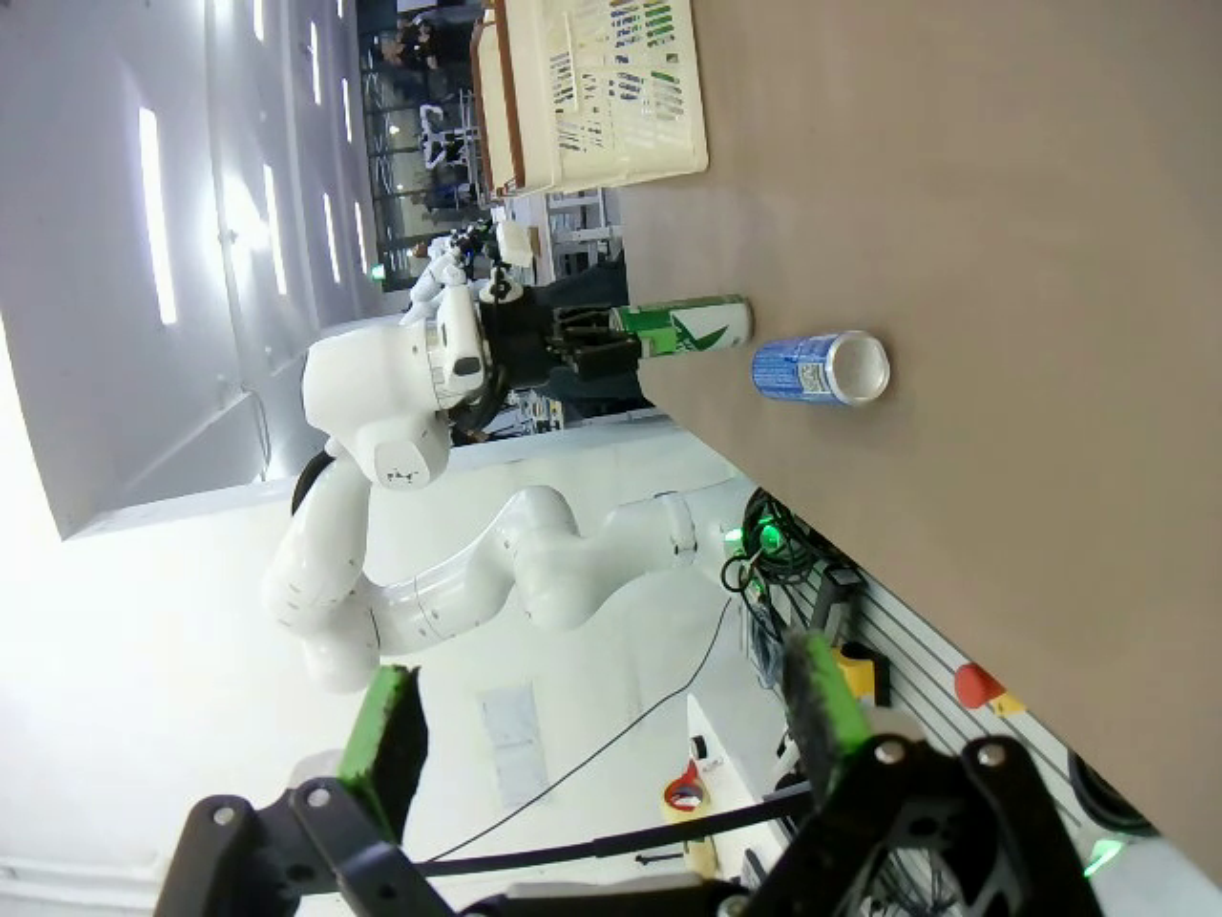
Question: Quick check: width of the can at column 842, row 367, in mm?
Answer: 46 mm or so.

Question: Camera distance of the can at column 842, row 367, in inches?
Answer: Depth: 18.3 in.

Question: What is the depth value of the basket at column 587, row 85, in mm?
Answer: About 617 mm from the camera.

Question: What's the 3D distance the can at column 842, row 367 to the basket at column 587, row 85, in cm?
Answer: About 39.6 cm, straight-line.

